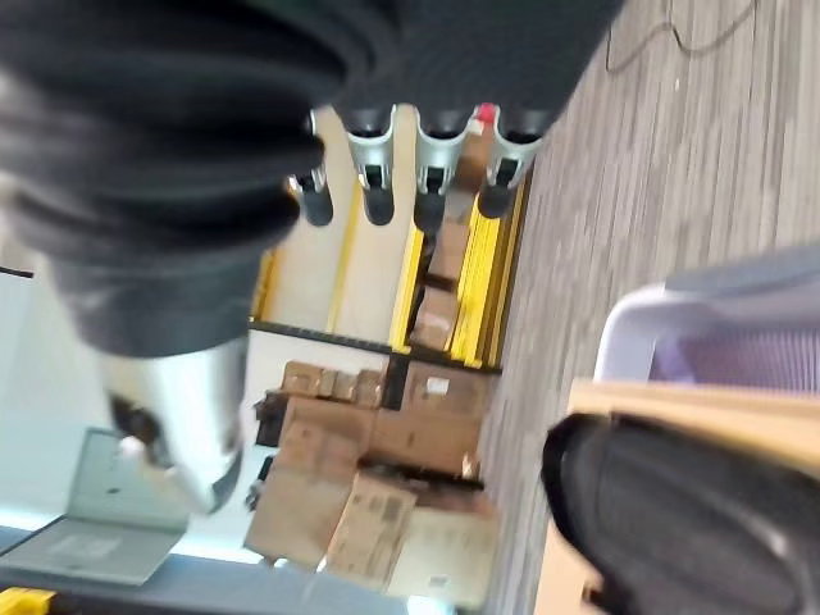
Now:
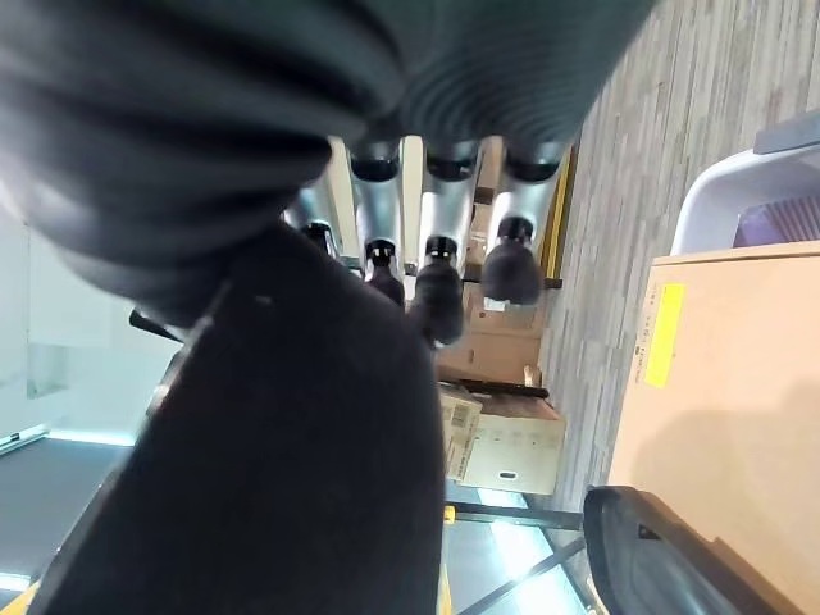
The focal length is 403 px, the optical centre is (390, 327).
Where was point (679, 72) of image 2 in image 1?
[604, 196]
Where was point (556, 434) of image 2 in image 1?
[490, 535]
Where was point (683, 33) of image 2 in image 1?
[608, 165]
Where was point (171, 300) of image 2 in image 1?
on the gripper
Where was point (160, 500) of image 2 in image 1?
on the gripper
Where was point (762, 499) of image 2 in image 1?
out of view
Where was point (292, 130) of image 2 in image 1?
on the gripper
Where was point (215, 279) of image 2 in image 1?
moved
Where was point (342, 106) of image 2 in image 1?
on the gripper
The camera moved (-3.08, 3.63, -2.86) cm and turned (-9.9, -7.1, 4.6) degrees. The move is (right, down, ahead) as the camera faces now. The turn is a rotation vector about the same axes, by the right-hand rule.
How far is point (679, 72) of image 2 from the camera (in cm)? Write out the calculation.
In image 1: (604, 196)
Lens distortion: small
With the camera's turn undone = (604, 196) rotated by (9.9, 7.1, -4.6) degrees = (679, 76)
Disparity in y = 76 - 72 = 4 px, too small to triangulate
Estimated depth: about 120.5 cm
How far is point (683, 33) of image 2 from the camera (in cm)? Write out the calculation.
In image 1: (608, 165)
Lens distortion: small
With the camera's turn undone = (608, 165) rotated by (9.9, 7.1, -4.6) degrees = (685, 35)
Disparity in x = 685 - 683 = 2 px, too small to triangulate
Estimated depth: about 120.1 cm
